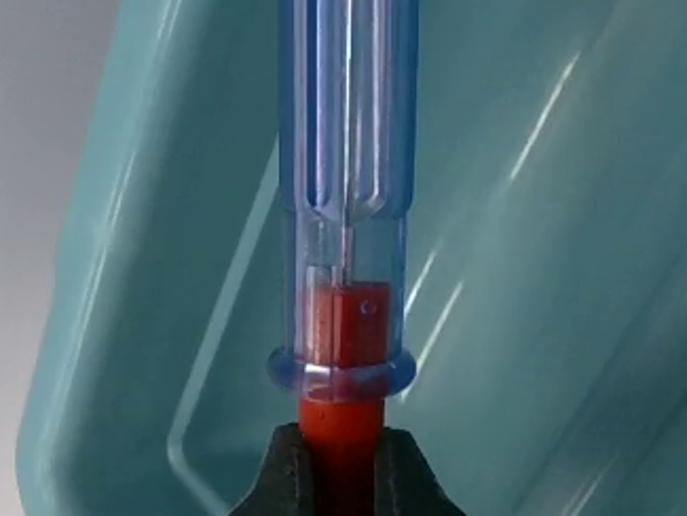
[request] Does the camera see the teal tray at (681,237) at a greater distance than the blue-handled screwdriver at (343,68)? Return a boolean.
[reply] true
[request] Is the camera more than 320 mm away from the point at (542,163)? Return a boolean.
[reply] false
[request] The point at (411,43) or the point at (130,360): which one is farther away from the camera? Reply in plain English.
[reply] Probably the point at (130,360).
